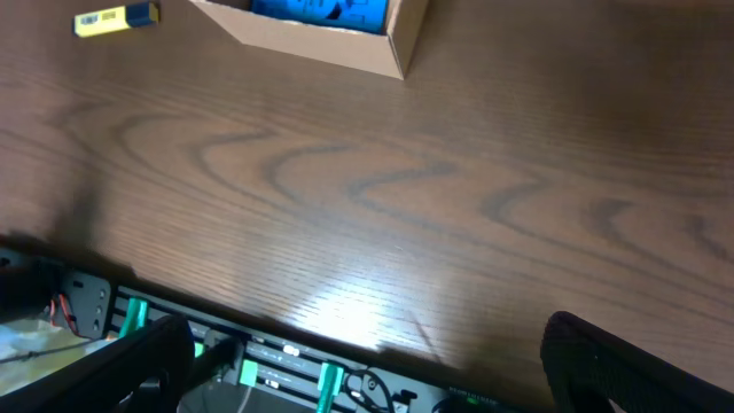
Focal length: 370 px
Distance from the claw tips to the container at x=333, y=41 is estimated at 30 centimeters.
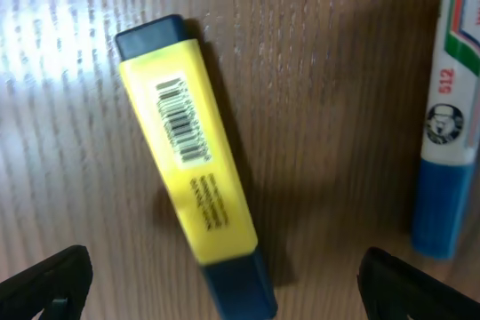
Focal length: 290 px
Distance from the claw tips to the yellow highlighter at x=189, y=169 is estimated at 3 centimeters.
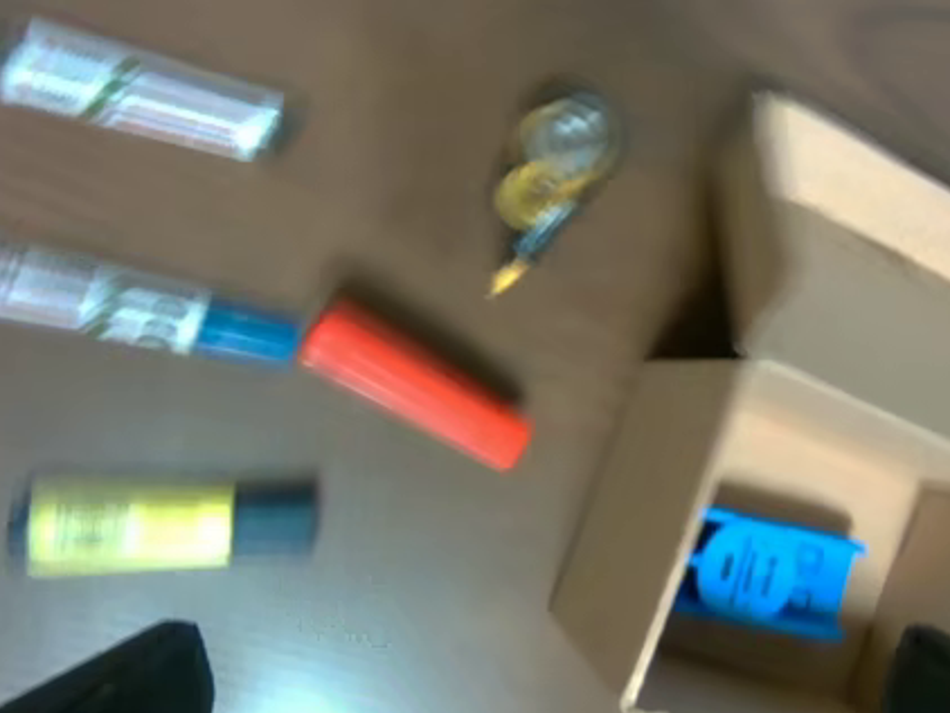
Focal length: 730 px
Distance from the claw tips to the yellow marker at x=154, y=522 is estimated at 26 centimeters.
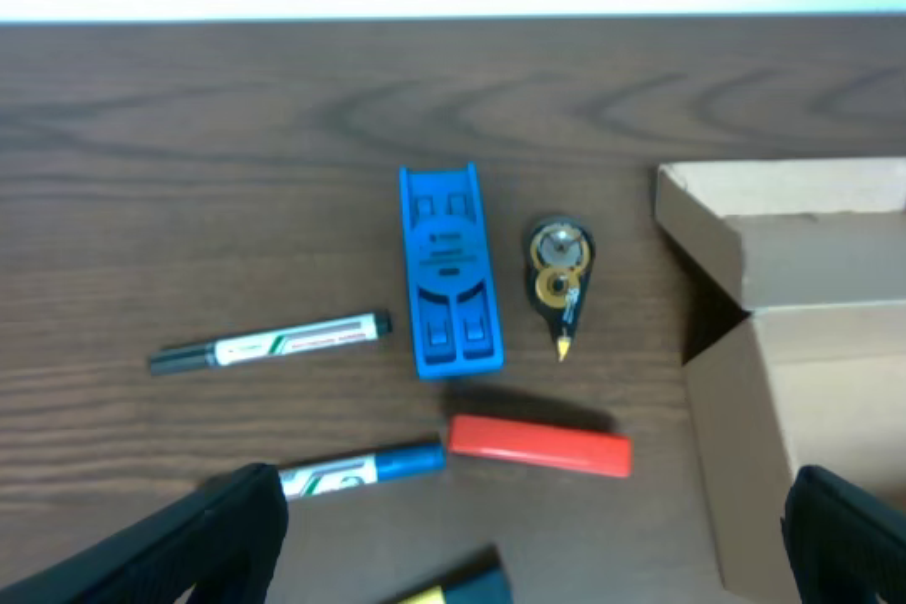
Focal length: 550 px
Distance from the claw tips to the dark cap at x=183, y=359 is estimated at 30 centimeters.
